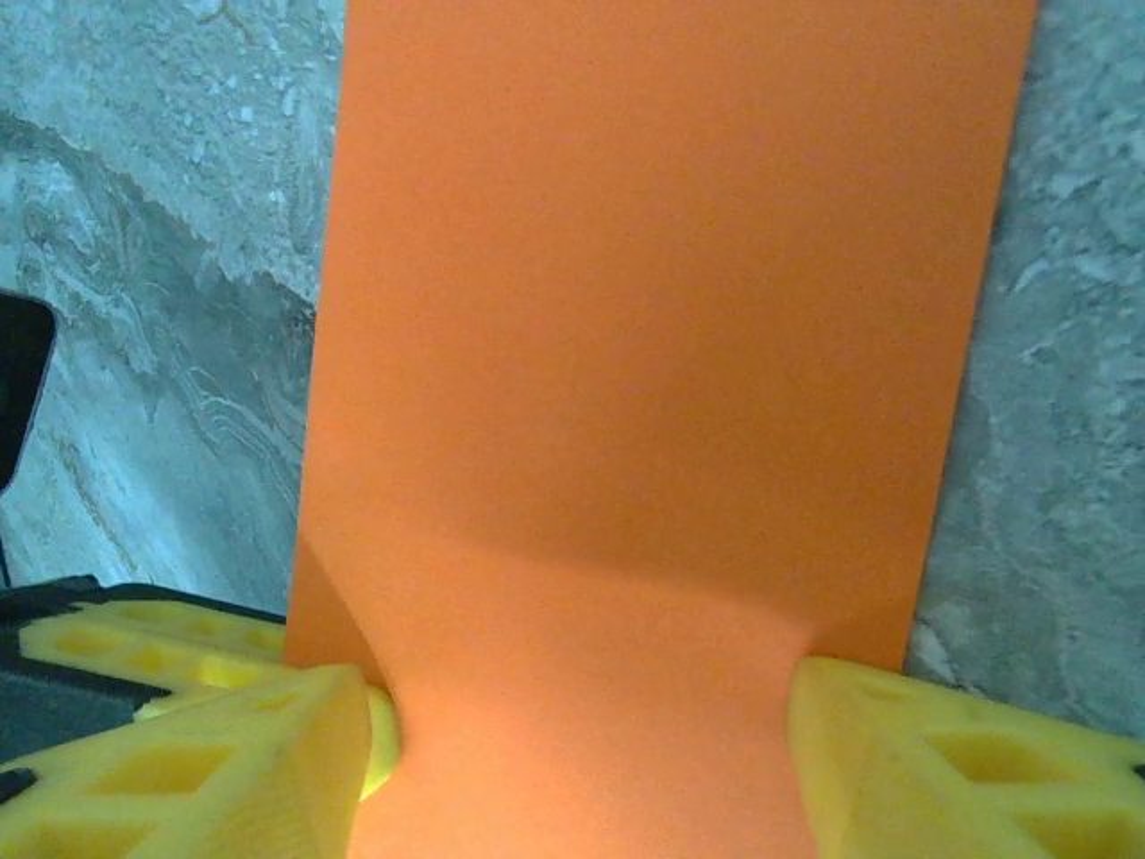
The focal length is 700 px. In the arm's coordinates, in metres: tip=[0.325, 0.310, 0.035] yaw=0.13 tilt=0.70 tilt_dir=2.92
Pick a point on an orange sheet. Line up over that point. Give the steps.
Orange sheet: at (657, 246)
Where the gripper would land: (615, 669)
Offset right in the picture ≈ 0.004 m
Offset up in the picture ≈ 0.058 m
Picture right, in the arm's axes = (cos(yaw), sin(yaw)) = (cos(0.13), sin(0.13)) = (0.992, 0.130)
Picture up, in the arm's axes = (-sin(yaw), cos(yaw)) = (-0.130, 0.992)
Move = offset right × picture right + offset up × picture up = 0.004 × (0.992, 0.130) + 0.058 × (-0.130, 0.992) = (-0.004, 0.058) m
Goal = tip + move = (0.325, 0.310) + (-0.004, 0.058) = (0.321, 0.368) m
Length of the move = √((-0.004)² + 0.058²) = 0.058 m
Lined up before moving (within 0.02 m)? 0.058 ≥ 0.02, so no
